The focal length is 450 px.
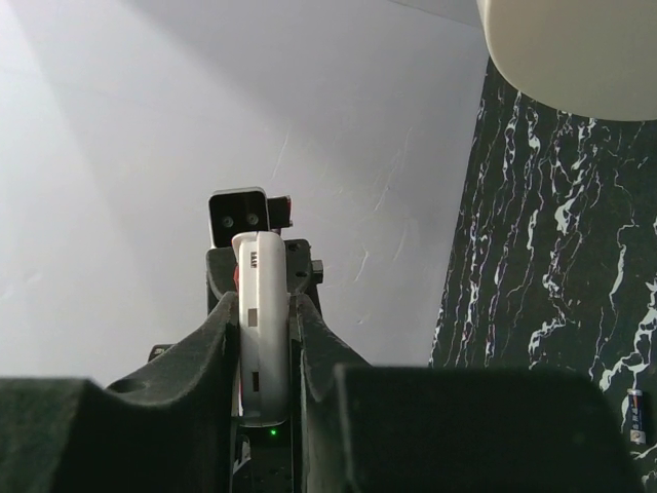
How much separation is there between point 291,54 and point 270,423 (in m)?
0.754

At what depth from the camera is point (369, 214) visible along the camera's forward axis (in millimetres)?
782

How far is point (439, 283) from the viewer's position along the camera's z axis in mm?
802

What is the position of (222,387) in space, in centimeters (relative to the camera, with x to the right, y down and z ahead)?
(-2.0, 2.7, 8.3)

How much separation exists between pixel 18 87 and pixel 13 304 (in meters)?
0.347

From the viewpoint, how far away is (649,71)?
33.4 cm

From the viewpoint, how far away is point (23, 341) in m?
0.657

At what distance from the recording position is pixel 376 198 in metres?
0.786

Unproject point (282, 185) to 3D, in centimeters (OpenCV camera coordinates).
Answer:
(-7.9, -10.3, 75.3)

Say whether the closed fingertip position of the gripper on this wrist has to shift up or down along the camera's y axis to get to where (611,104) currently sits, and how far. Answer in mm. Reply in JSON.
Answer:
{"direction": "up", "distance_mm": 128}

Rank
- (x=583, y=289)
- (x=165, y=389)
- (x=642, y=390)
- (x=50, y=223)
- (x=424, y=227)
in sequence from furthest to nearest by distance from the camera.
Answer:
1. (x=424, y=227)
2. (x=50, y=223)
3. (x=583, y=289)
4. (x=642, y=390)
5. (x=165, y=389)

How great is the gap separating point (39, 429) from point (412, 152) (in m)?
0.812

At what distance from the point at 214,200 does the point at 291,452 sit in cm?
19.7

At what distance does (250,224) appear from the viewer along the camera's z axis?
0.316 meters

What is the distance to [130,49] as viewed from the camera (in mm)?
711

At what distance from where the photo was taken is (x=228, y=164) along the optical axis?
2.414ft

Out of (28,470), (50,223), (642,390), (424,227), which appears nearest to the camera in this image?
(28,470)

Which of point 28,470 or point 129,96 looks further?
point 129,96

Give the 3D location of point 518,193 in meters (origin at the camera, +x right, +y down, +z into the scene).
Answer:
(0.262, -0.073, 0.638)

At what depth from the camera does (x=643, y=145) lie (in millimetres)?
458

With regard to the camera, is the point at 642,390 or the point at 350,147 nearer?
the point at 642,390

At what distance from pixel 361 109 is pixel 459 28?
0.244 meters

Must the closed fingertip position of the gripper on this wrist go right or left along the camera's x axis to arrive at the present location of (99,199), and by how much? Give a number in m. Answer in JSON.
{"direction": "left", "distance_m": 0.351}

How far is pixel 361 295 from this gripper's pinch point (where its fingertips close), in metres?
0.633

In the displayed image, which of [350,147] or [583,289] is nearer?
[583,289]

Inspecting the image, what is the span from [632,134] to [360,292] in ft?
1.429

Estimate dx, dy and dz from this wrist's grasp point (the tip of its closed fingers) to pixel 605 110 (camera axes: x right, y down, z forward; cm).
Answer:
(23.4, -12.5, 21.5)
